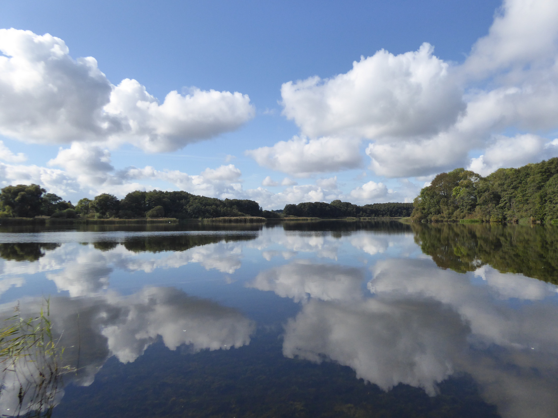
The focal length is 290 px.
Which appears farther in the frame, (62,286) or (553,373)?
(62,286)

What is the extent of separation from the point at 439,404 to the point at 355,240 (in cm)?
2195

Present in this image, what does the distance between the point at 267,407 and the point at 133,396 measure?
1887mm

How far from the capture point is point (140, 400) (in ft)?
12.7

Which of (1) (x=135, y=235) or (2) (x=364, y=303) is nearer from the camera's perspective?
(2) (x=364, y=303)

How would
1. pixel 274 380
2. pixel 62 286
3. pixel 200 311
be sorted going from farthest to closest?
pixel 62 286 > pixel 200 311 > pixel 274 380

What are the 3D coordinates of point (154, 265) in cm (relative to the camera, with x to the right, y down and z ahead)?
(-571, 261, 1314)

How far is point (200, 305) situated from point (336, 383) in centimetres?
448

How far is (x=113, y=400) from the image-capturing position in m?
3.87

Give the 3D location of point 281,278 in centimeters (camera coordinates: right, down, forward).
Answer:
(9, 255, 1054)

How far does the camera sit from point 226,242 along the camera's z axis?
23156 mm

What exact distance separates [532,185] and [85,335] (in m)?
61.8

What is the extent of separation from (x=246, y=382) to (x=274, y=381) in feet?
1.32

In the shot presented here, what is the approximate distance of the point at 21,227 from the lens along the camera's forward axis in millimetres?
50219

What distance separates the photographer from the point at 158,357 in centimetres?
494

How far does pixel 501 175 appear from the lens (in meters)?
65.2

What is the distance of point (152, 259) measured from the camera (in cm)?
1469

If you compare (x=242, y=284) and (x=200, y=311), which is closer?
(x=200, y=311)

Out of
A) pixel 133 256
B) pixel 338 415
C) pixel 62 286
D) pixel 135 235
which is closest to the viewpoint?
pixel 338 415

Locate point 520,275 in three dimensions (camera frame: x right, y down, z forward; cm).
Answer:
(897, 248, 1062)

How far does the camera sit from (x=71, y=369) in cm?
457

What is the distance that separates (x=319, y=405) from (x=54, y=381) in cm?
394

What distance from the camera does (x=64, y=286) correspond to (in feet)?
31.3
